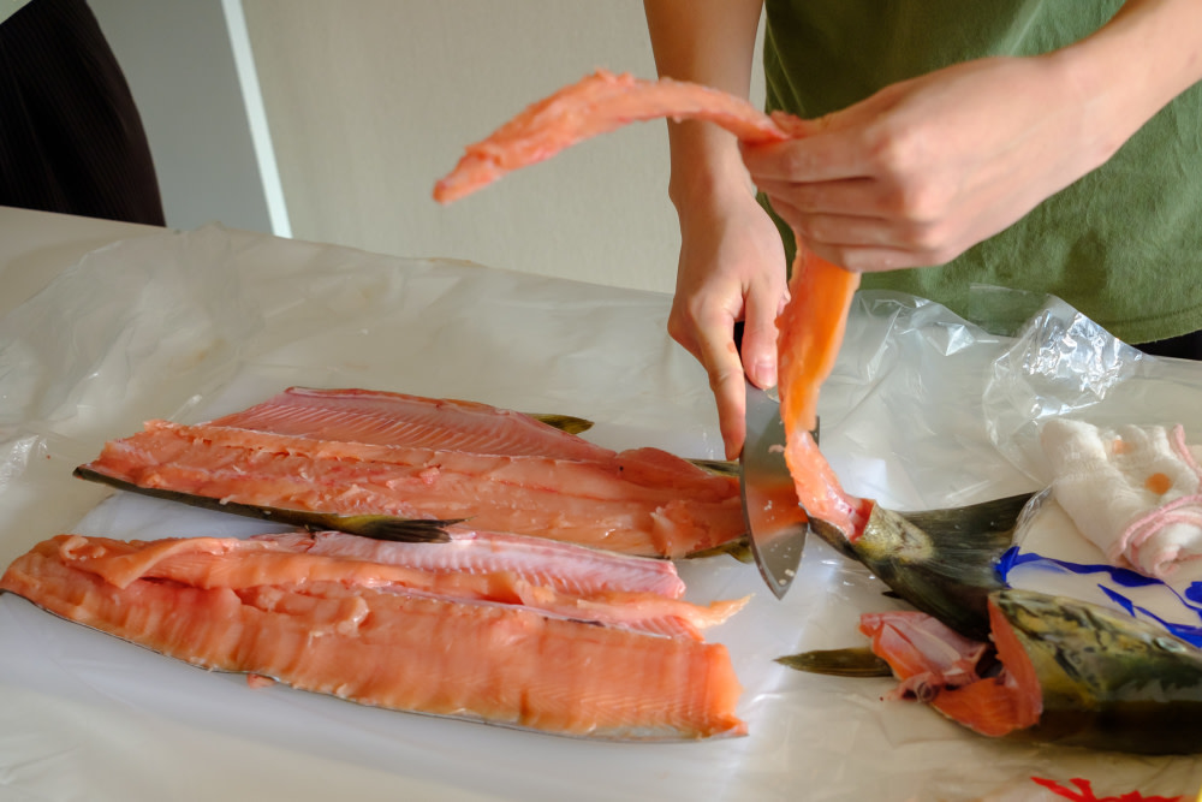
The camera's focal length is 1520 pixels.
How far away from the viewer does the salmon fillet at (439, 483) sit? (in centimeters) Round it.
98 centimeters
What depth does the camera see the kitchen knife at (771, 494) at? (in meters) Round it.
0.91 meters
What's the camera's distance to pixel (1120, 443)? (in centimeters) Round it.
96 centimeters
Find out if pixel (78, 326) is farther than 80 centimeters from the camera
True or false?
true
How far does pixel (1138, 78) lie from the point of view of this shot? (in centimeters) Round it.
78 centimeters
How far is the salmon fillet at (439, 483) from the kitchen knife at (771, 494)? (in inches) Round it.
9 inches
